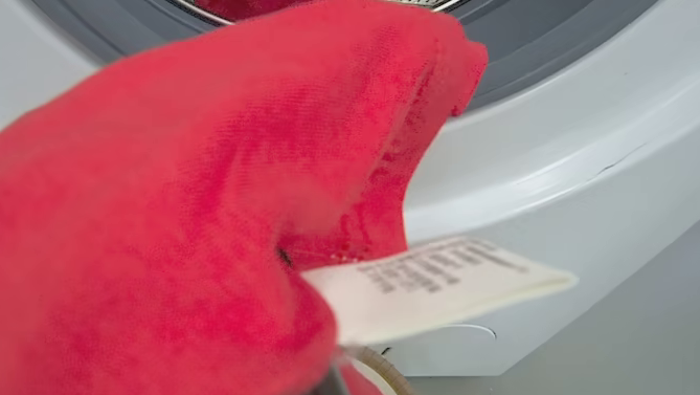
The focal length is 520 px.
Looking through the camera, the point at 502,153 is about 299 millimeters away.
Of the point at 562,369 and the point at 459,194, the one farther from the camera is the point at 562,369.
When the point at 585,29 and the point at 478,154 are compared by distance to the camera, the closer is the point at 585,29.
distance from the point at 459,194 to the point at 619,108 is roughly 90 millimeters
The point at 619,108 is at a depth of 286 millimeters.
Looking through the camera, the point at 497,189 is about 310 millimeters away.
